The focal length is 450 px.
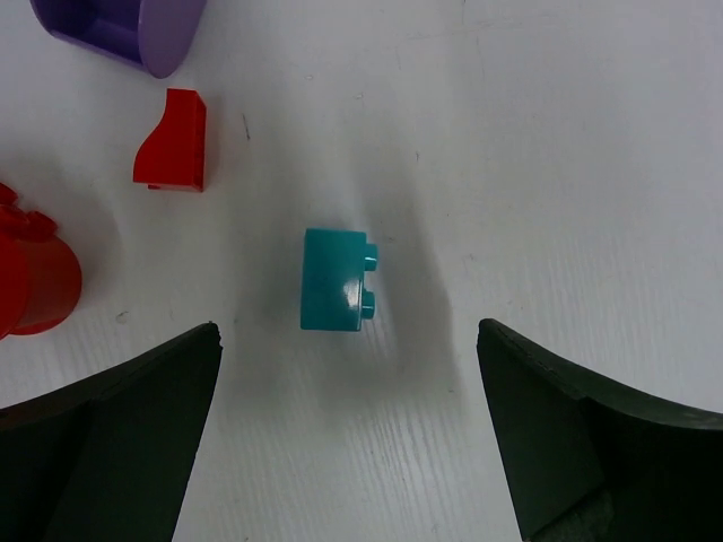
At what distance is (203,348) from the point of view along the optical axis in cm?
13.4

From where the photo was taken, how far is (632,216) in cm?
18.8

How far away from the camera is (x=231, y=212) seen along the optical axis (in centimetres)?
16.5

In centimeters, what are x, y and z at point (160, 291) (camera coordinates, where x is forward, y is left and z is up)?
(16.3, 7.4, -0.6)

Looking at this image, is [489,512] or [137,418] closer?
[137,418]

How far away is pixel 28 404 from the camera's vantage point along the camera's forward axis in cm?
8.4

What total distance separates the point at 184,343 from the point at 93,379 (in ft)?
0.09

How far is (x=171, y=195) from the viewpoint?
0.531 ft

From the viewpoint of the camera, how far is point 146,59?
5.17 inches

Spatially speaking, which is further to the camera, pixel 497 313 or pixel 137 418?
pixel 497 313

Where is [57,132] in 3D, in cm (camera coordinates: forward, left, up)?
(15.6, 10.8, 5.0)

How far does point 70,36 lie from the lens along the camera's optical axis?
133 millimetres

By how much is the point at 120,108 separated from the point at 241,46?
0.05 meters

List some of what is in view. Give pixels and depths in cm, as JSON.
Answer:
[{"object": "teal brick", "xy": [334, 282], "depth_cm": 14.0}]

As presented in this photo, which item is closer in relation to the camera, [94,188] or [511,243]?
[94,188]

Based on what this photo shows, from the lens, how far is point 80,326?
0.16m

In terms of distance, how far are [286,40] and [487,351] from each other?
133 mm

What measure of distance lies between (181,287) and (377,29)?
0.402 ft
